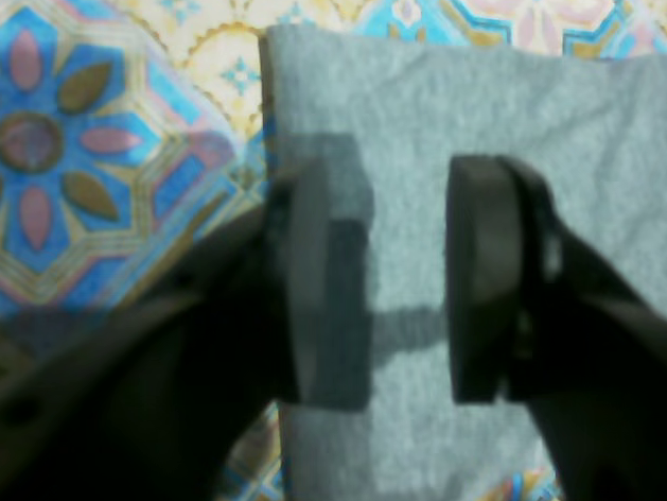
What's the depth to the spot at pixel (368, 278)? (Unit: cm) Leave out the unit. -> 21.1
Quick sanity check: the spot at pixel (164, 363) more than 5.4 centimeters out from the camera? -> yes
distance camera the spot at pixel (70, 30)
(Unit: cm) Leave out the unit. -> 18.2
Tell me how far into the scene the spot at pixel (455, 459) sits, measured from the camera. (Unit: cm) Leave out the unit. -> 21.7
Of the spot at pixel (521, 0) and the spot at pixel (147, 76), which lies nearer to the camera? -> spot at pixel (147, 76)
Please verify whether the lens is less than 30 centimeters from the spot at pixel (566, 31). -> yes
